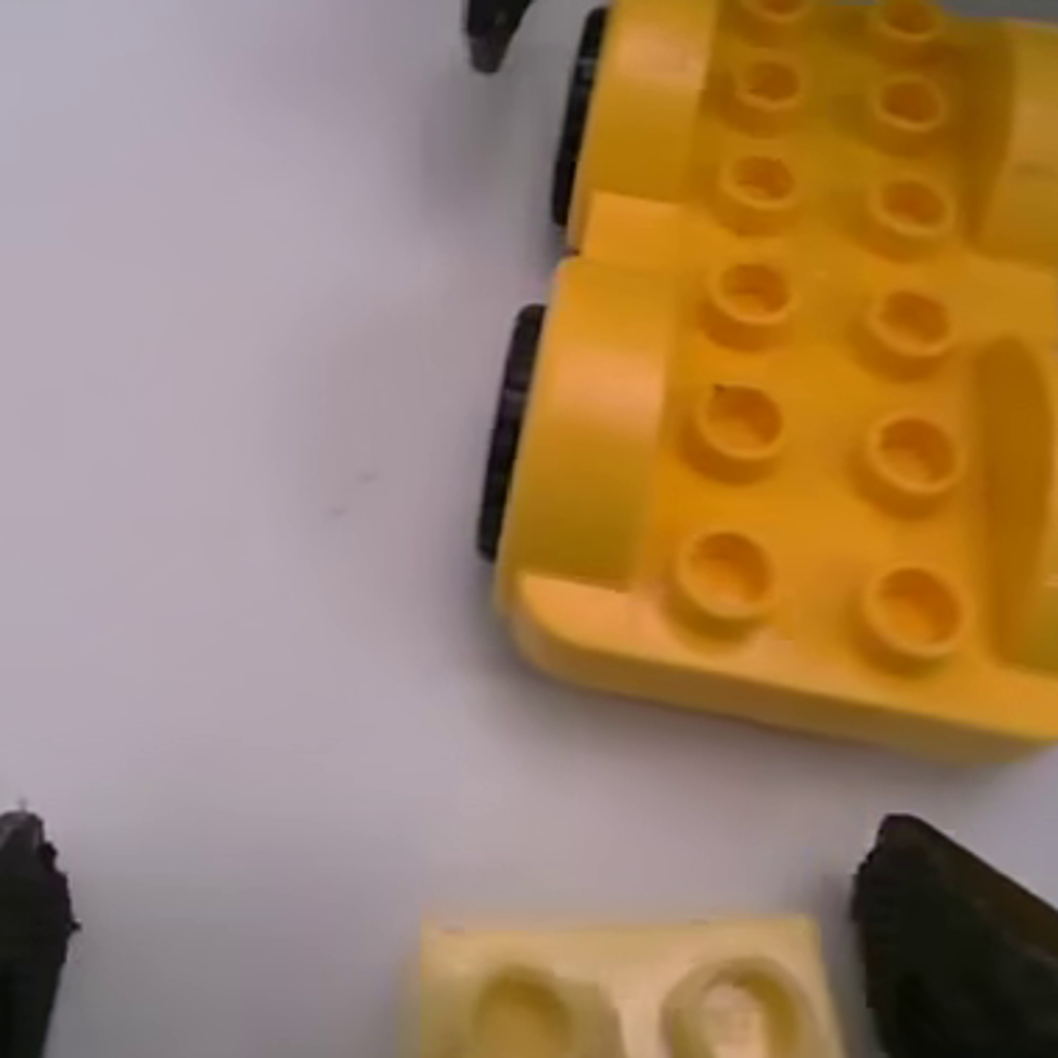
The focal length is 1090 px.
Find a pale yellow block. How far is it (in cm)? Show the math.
Position in the image: (641, 1031)
Opposite edges: (407, 1027), (842, 1027)
Span in pixels = 842 - 407 = 435 px
Real span ≈ 3.2 cm
Depth = focal length * real span / span in pixels = 1090 * 3.2 / 435 = 8.0 cm
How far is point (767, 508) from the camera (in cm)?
10.1
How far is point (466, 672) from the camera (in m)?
0.114
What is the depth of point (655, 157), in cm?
12.0
